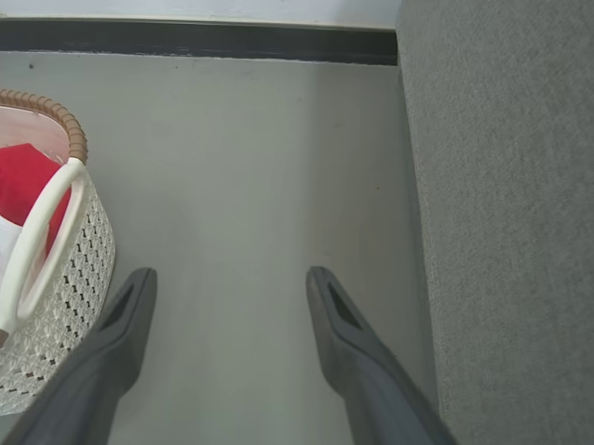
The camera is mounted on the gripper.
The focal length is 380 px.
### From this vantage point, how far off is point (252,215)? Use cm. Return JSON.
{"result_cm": 38.7}

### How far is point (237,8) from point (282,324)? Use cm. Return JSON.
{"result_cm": 38.1}

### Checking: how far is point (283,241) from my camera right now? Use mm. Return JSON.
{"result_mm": 371}

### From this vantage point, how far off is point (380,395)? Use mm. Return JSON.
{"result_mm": 70}

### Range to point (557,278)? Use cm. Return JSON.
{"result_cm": 13.2}

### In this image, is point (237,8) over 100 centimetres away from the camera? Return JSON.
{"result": false}

